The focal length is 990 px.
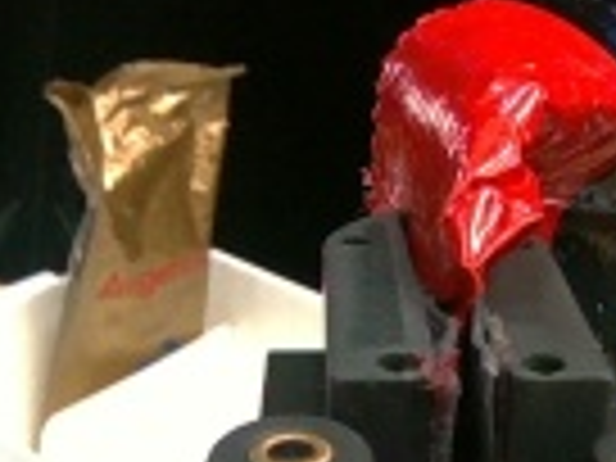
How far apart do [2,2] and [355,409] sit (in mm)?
1469

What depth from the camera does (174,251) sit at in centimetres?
43.2

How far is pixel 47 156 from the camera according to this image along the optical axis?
152.8 cm

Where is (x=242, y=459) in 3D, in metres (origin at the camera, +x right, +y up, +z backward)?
(-0.005, -0.017, -0.071)

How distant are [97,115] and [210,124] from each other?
0.057m

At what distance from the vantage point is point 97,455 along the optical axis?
414mm

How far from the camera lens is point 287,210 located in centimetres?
133.1

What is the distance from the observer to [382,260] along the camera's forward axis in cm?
10.1

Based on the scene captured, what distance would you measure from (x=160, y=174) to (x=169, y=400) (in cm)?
10.9

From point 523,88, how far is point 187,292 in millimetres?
360

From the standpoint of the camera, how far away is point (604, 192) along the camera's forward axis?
0.121 m

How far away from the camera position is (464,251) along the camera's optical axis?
0.093 m

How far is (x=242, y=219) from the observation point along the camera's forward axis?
1374 millimetres

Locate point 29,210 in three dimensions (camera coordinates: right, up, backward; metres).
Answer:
(-0.444, 0.031, -1.585)

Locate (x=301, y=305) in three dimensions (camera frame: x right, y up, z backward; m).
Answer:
(-0.003, -0.035, -0.457)

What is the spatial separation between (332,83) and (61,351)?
35.10 inches

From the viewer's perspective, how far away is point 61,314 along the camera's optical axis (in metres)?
0.412

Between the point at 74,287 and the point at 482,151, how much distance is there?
325mm
